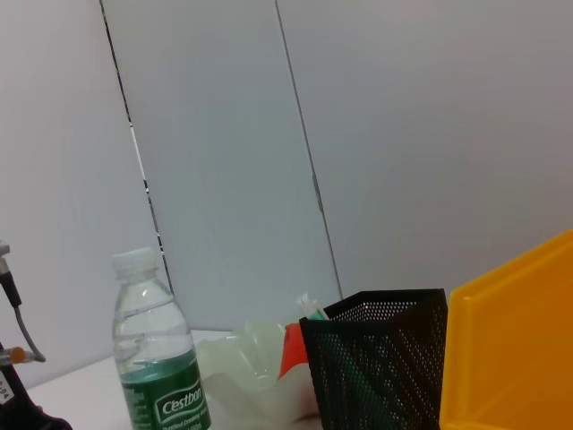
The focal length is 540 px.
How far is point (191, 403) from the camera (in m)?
0.412
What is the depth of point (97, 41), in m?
0.928
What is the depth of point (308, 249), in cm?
70.3
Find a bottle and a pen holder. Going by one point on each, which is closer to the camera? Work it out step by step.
Bottle: pixel (156, 358), depth ≈ 40.3 cm
Pen holder: pixel (377, 354), depth ≈ 32.3 cm
Depths: 32.3 < 40.3
Answer: pen holder
